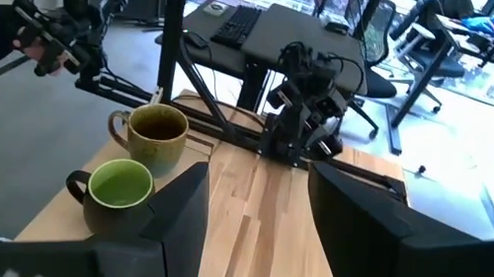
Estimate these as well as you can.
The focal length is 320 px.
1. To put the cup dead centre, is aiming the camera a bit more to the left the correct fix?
Yes.
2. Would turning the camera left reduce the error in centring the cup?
Yes.
